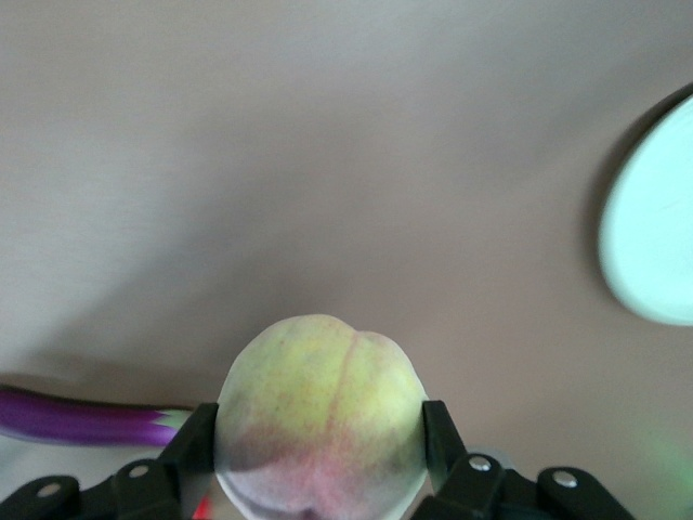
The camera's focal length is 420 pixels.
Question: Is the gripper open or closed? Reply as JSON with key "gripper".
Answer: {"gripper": "closed"}

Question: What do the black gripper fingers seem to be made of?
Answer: They seem to be made of black plastic with metal screws.

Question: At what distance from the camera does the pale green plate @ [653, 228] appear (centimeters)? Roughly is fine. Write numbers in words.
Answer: Thirty-seven centimetres.

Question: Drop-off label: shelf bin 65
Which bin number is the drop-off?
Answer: Bin 65

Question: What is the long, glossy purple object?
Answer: It looks like an eggplant.

